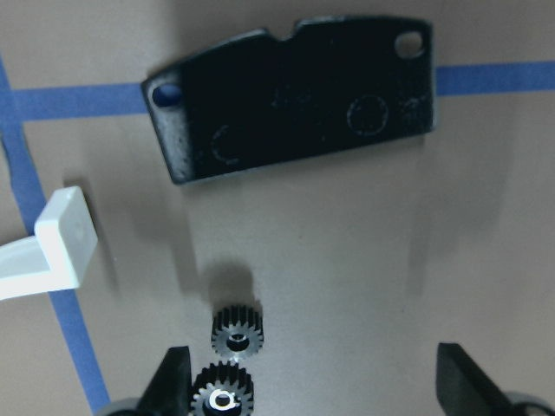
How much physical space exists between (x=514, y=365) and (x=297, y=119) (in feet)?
0.567

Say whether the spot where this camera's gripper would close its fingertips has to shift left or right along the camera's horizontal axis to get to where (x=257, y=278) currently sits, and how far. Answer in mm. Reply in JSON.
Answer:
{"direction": "left", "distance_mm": 21}

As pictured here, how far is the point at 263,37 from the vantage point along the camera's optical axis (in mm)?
116

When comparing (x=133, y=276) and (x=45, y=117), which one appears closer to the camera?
(x=45, y=117)

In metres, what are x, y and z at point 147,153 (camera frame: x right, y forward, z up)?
(-0.045, 0.137, 0.019)

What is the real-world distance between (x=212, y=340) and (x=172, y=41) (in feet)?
0.369

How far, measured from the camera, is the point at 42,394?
0.180m

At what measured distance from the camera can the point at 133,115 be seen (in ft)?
0.431

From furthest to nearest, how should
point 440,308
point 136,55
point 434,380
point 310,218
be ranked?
point 434,380
point 440,308
point 310,218
point 136,55

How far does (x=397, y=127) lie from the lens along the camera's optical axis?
131mm

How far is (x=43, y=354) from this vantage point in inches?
6.69

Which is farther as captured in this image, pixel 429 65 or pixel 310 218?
pixel 310 218

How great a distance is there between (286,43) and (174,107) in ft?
0.126

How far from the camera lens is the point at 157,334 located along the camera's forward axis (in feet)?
0.561

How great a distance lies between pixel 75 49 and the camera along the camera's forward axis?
0.121 meters

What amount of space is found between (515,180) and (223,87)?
11.7cm

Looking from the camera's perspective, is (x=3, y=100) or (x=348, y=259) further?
(x=348, y=259)

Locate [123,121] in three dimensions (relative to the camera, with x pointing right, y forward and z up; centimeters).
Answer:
(-5.1, 13.2, 2.9)

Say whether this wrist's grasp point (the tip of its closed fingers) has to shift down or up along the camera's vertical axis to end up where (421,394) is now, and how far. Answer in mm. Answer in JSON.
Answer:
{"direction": "down", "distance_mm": 37}

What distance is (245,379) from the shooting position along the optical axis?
0.170 m

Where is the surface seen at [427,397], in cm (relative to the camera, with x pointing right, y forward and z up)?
(7.6, 20.6, -9.6)

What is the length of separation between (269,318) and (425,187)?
0.084m

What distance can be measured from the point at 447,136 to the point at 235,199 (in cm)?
8.0

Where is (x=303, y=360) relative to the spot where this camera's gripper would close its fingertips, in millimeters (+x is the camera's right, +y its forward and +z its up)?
(-1, 26, -12)

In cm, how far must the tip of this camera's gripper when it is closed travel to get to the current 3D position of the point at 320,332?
2.0

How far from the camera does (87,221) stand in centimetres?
14.0

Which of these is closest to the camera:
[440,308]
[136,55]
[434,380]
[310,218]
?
[136,55]
